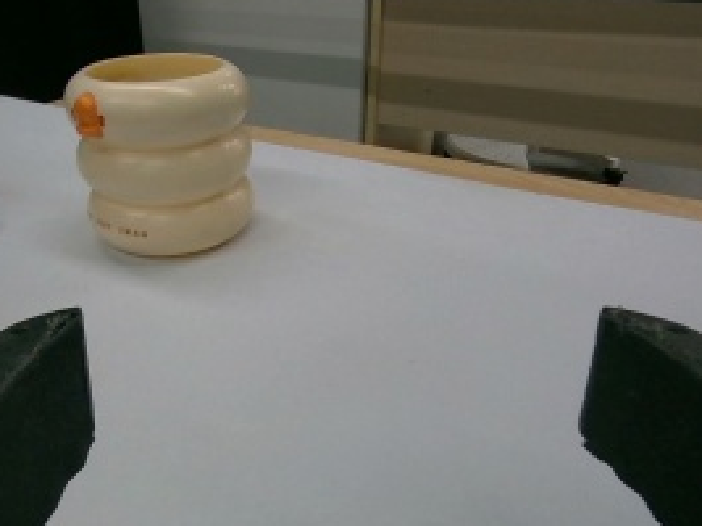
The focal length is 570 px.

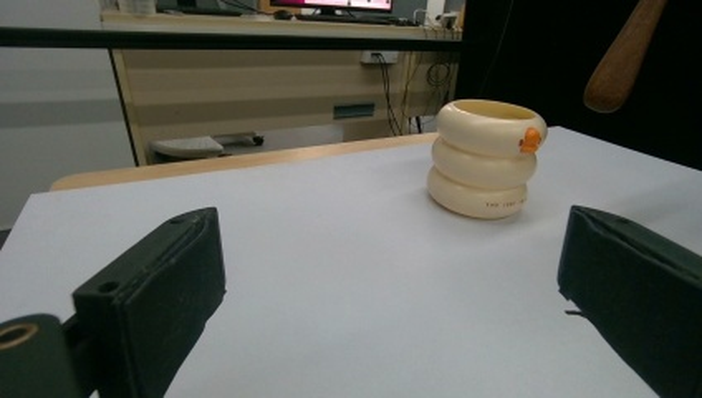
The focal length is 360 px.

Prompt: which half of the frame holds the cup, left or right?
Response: right

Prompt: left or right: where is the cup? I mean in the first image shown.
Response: left

